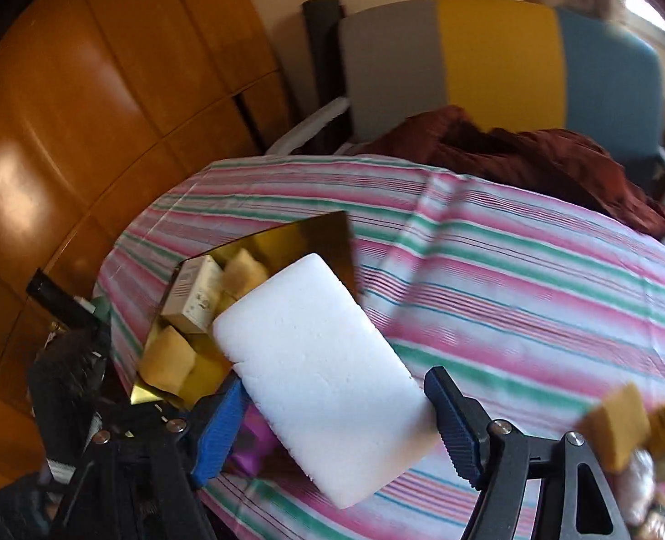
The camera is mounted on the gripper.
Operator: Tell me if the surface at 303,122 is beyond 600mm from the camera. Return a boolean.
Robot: True
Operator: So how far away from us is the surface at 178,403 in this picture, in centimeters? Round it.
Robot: 28cm.
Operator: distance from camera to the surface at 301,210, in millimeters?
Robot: 456mm.
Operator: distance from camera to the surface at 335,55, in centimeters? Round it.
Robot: 88cm.
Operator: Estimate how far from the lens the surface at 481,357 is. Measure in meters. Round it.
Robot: 0.22m.
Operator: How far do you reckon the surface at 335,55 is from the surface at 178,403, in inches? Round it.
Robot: 47in.
